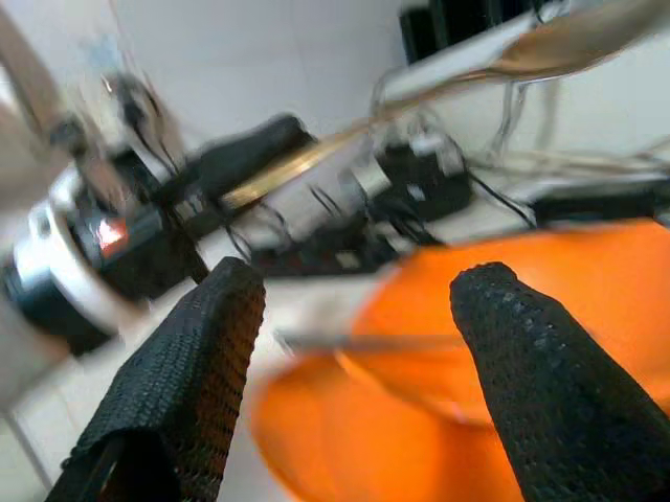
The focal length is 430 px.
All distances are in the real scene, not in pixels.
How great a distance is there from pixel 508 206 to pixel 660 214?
19.4 cm

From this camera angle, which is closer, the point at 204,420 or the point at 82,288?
the point at 204,420

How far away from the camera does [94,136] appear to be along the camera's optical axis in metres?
0.654

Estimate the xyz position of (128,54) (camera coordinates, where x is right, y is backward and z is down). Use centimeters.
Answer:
(-33.3, -66.7, -31.2)

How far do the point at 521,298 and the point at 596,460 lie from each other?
1.11 inches

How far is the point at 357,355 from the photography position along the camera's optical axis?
0.218 metres

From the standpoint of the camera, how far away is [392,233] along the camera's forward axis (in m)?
0.597

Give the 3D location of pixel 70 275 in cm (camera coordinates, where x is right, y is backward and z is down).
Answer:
(-10.3, -16.2, 1.1)

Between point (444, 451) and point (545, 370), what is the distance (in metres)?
0.160

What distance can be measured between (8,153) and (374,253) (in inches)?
20.86

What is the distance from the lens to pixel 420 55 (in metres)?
0.750

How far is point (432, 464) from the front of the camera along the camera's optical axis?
196 millimetres

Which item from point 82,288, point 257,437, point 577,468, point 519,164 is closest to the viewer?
point 577,468

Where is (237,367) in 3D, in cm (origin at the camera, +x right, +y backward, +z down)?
(-1.9, -7.9, 2.3)

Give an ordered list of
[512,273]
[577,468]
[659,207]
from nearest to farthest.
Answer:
1. [577,468]
2. [512,273]
3. [659,207]

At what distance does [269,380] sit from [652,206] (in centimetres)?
40.5

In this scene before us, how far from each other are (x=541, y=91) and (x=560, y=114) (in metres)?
0.041

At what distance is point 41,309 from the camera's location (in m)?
0.164

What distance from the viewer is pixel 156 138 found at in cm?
68.0

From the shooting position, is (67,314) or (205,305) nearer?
(205,305)

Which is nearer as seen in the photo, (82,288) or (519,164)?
(82,288)

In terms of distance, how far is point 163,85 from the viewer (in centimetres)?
68.8

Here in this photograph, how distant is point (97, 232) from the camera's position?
0.170 m
